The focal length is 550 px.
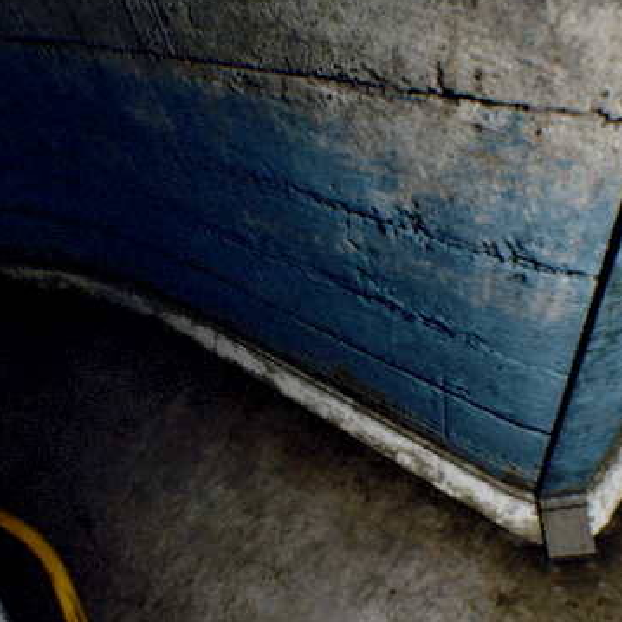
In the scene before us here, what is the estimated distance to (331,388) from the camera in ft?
7.82

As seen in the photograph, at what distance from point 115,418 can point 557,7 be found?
97.9 inches

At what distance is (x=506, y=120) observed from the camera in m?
1.00

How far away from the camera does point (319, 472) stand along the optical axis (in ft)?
7.66

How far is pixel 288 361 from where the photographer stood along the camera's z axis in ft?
8.15

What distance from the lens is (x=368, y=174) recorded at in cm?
128

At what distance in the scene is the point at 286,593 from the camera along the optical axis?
204 centimetres

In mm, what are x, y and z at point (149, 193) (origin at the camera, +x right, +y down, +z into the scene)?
(-620, -443, 2081)

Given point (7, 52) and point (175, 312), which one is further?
point (175, 312)

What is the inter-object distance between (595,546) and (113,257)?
246 cm

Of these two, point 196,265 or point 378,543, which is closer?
point 378,543

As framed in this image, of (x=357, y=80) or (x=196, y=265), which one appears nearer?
(x=357, y=80)

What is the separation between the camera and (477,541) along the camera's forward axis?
2066 millimetres

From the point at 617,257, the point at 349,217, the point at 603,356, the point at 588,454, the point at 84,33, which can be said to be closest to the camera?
the point at 617,257

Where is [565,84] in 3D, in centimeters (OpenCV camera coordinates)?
(35, -32, 90)

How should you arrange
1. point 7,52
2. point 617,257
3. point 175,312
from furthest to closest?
point 175,312, point 7,52, point 617,257

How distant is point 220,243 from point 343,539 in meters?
1.23

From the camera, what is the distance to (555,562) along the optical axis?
1986mm

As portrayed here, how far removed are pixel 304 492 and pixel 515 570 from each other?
0.80 metres

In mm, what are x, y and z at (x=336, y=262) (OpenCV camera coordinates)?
(61, -131, 1628)

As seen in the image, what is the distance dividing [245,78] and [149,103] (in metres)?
0.46

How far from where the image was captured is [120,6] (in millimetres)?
1373

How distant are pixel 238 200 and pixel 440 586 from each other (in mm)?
1506
